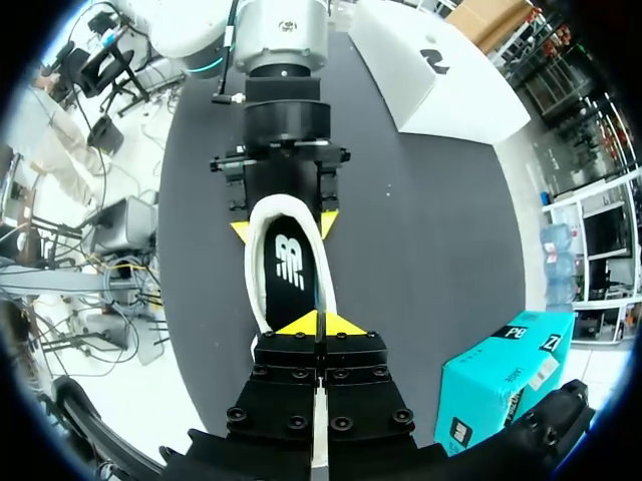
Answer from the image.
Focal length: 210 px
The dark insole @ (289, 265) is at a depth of 22 centimetres.
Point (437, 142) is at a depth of 33 centimetres.
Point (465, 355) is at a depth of 26 centimetres.
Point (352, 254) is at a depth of 28 centimetres.
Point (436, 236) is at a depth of 30 centimetres.
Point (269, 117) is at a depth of 12 centimetres.
